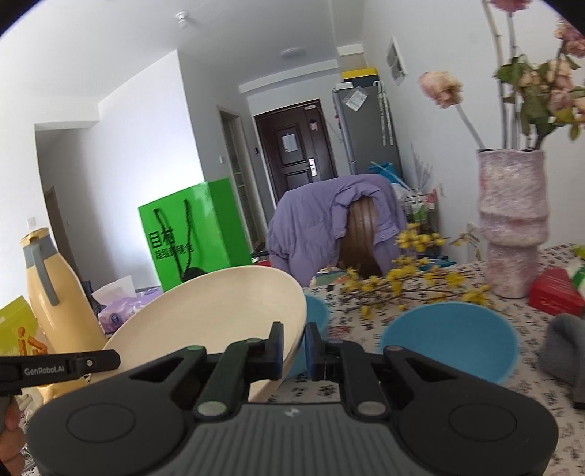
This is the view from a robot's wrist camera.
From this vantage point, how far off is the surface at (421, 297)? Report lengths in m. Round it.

0.42 metres

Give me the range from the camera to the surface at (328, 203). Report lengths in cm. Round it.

104 centimetres

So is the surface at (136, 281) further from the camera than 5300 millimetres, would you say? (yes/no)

no

